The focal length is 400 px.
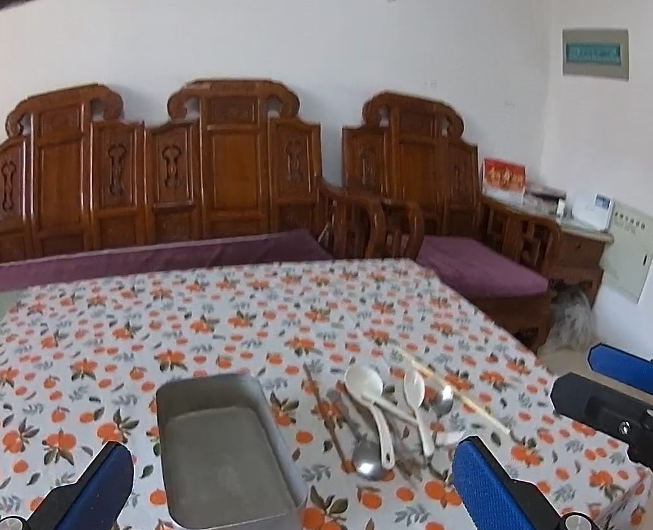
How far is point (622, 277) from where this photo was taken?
156.8cm

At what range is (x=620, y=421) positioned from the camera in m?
0.118

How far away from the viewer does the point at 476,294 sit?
4.015ft

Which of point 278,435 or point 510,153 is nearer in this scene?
point 278,435

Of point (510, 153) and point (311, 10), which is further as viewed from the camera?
point (510, 153)

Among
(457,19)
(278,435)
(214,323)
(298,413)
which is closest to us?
(278,435)

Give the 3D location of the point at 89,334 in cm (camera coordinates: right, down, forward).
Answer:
(-41.1, 10.9, 59.1)

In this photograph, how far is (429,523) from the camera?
32.1 cm

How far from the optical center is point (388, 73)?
1.658m

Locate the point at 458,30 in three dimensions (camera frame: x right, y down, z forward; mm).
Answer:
(678, -1211, 1670)

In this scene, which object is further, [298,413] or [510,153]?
[510,153]

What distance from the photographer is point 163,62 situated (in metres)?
1.360

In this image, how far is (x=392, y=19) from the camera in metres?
1.572

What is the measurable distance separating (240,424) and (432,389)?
0.279 meters

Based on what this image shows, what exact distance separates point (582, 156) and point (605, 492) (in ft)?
6.493

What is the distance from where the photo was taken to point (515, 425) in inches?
18.45

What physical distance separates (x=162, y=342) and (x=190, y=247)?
2.756 ft

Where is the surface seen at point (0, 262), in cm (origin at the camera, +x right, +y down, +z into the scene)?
(-132.2, -7.7, 121.7)

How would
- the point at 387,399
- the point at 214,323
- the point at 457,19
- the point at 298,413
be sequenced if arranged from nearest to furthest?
the point at 298,413
the point at 387,399
the point at 214,323
the point at 457,19

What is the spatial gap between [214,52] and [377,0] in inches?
30.60

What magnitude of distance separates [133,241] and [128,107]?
56.4 cm

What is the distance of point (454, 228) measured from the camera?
1822 millimetres

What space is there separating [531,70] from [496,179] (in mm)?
758
